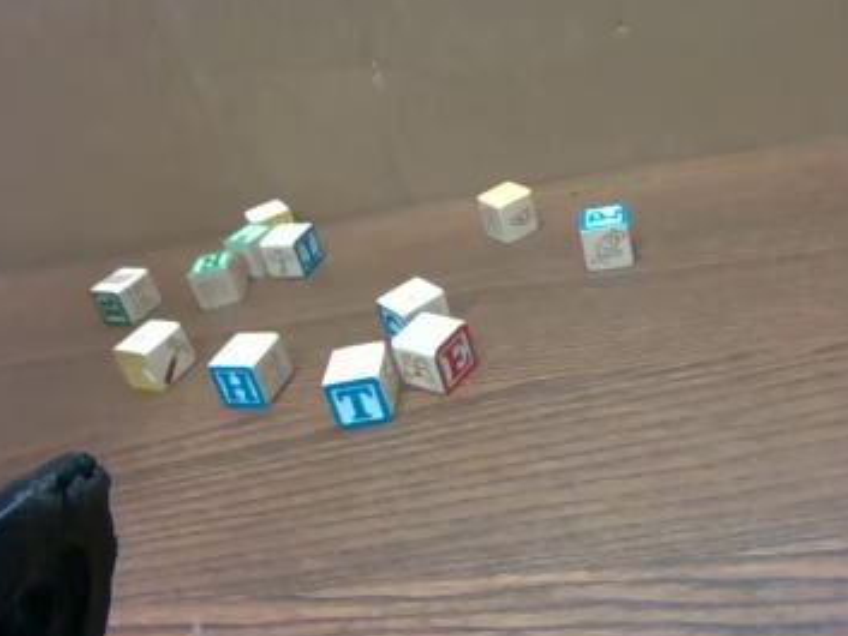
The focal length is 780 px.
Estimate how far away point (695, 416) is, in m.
0.36
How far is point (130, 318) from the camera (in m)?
0.56
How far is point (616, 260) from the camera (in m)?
0.49
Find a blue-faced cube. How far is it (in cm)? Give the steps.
Location: (359, 378)
Opposite edges: (353, 345), (368, 425)
Apparent size = √((368 - 353)² + (425 - 345)²) = 81 px
Real size ≈ 4.2 cm
Depth = focal length × real size / apparent size = 780 × 4.2 / 81 = 40.4 cm
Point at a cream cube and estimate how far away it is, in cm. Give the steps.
Location: (508, 210)
Opposite edges: (499, 184), (517, 239)
Apparent size = √((517 - 499)² + (239 - 184)²) = 58 px
Real size ≈ 4.1 cm
Depth = focal length × real size / apparent size = 780 × 4.1 / 58 = 55.1 cm
